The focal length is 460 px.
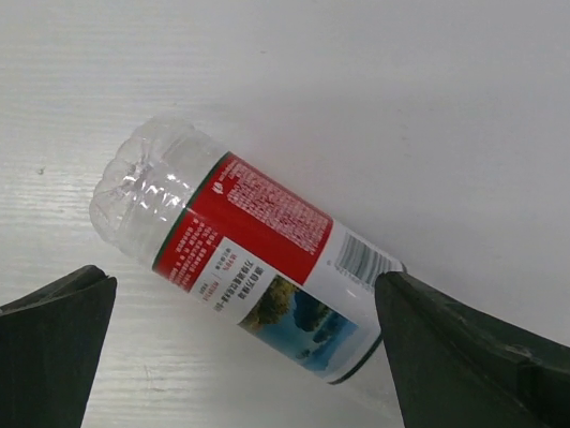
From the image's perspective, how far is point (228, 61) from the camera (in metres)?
0.242

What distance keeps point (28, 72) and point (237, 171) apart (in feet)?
0.441

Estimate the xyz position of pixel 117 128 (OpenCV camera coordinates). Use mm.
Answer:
(-87, -45, 235)

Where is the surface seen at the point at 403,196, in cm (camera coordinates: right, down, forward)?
(6.2, -0.9, 25.0)

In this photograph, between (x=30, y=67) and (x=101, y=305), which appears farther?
(x=30, y=67)

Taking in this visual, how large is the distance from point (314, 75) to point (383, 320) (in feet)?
0.479

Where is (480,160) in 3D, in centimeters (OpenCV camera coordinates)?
(10.4, -2.9, 25.5)

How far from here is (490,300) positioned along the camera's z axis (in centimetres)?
25.3

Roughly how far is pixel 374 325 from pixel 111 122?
16.3cm

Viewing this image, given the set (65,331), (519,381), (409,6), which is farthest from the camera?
(409,6)

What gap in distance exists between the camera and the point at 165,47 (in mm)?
239

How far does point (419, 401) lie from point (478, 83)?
0.196m

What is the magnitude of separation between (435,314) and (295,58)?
6.97 inches

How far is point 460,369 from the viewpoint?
3.68 inches

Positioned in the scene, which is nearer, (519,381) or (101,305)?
(519,381)

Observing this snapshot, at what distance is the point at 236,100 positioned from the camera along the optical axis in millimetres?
242

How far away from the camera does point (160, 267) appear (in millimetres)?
184

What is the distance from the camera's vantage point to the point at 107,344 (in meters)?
0.231

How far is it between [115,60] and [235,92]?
65 millimetres

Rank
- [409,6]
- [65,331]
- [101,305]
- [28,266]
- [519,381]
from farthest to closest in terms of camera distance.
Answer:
[409,6] → [28,266] → [101,305] → [65,331] → [519,381]

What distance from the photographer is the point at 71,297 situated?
0.367ft

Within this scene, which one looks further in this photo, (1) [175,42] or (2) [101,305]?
(1) [175,42]

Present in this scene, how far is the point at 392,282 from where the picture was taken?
13.7 centimetres
